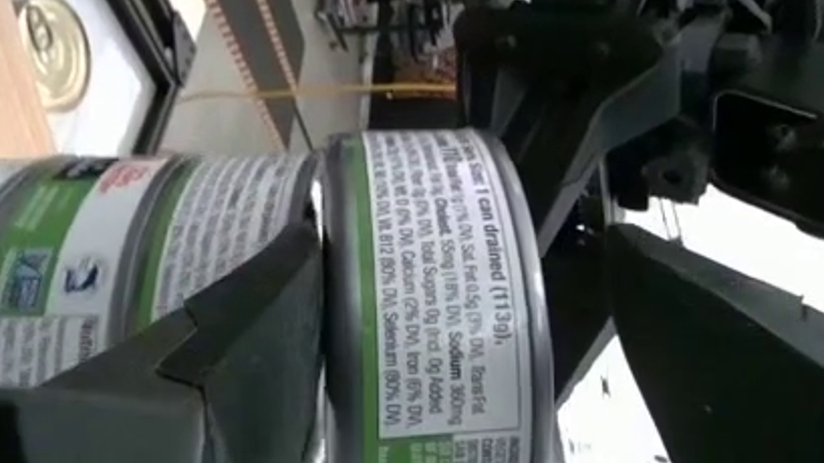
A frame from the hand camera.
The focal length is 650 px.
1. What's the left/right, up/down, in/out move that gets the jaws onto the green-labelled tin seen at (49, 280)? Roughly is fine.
0.08 meters to the left, 0.01 meters down and 0.01 meters forward to reach the green-labelled tin seen at (49, 280).
